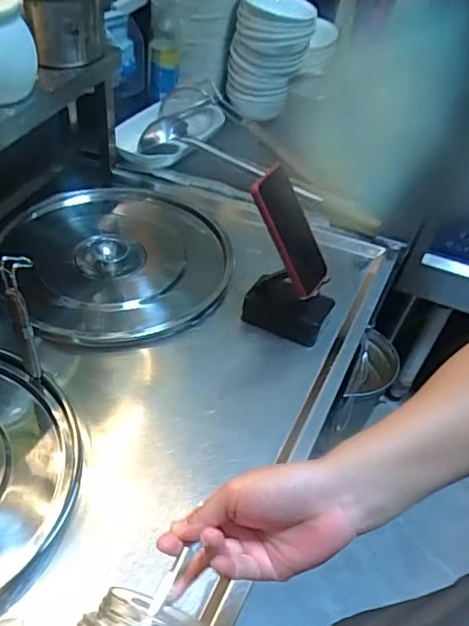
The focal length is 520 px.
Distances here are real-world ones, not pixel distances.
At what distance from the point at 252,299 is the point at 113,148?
1.491ft

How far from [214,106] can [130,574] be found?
36.17 inches

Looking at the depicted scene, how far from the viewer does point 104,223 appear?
3.029ft

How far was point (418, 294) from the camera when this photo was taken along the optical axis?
145.1 centimetres

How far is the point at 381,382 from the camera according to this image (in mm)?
1391

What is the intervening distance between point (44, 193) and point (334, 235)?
0.501 m

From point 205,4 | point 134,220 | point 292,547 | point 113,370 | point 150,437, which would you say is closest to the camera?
point 292,547

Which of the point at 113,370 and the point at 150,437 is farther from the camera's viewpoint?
the point at 113,370

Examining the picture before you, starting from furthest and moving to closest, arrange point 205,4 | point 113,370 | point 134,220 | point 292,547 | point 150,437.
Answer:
point 205,4, point 134,220, point 113,370, point 150,437, point 292,547

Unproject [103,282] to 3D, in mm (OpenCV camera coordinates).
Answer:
(-212, -38, 833)

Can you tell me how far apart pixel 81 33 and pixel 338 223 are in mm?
493

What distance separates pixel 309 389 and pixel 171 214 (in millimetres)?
426

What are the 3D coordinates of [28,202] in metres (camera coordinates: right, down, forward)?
(-0.357, -0.174, 0.917)

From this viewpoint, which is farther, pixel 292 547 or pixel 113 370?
pixel 113 370

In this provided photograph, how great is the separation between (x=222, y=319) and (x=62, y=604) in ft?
1.550

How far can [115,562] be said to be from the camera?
483 millimetres

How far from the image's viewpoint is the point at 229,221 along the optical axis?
3.285 ft

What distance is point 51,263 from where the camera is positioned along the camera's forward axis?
0.815m

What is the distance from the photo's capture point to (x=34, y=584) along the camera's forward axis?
17.81 inches

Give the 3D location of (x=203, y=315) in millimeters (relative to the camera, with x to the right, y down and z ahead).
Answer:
(-53, 15, 803)

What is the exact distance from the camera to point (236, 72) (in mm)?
1185

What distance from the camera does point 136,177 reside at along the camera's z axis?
1.055 meters
